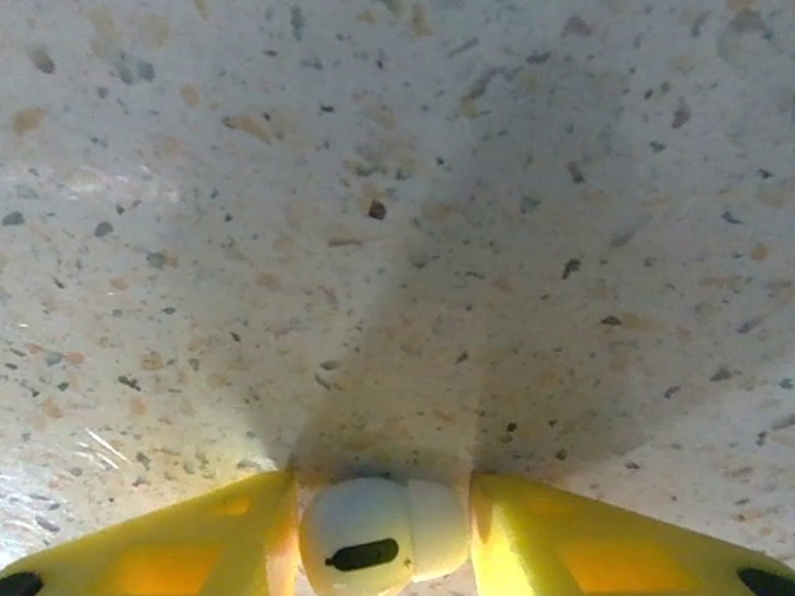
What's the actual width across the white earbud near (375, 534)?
2.1 cm
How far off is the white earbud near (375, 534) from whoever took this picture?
8.5 cm
